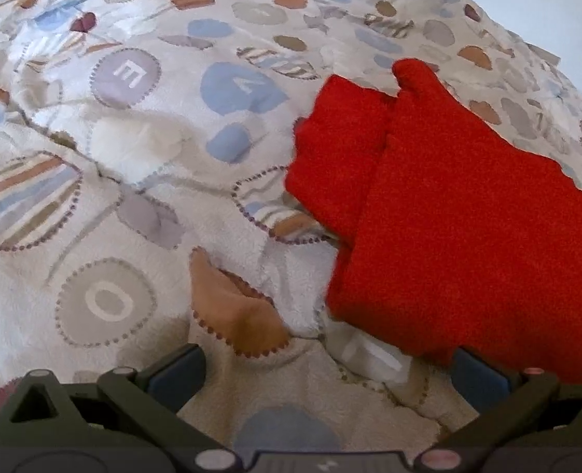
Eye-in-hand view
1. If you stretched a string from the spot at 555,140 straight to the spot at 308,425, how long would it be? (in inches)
21.8in
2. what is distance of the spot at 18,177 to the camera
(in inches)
7.6in
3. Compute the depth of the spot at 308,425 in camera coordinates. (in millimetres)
157mm
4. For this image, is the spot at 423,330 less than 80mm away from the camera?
no
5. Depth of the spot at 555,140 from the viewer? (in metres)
0.473m
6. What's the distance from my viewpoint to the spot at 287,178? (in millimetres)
222mm
